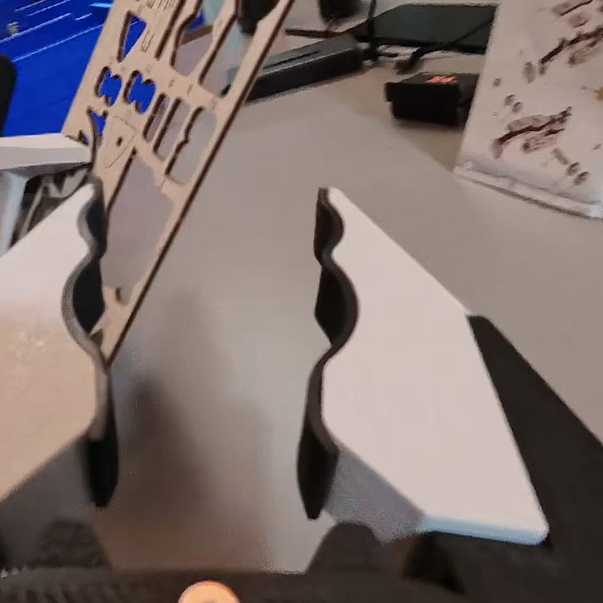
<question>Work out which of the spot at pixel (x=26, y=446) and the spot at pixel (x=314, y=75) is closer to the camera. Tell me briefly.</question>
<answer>The spot at pixel (x=26, y=446).</answer>
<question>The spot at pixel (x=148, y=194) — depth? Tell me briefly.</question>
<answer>About 0.407 m from the camera.</answer>
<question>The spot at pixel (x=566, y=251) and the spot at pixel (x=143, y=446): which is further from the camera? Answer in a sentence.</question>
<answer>The farther one is the spot at pixel (x=566, y=251).</answer>
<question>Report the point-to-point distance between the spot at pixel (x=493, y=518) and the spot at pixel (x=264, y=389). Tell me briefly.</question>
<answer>About 0.175 m apart.</answer>
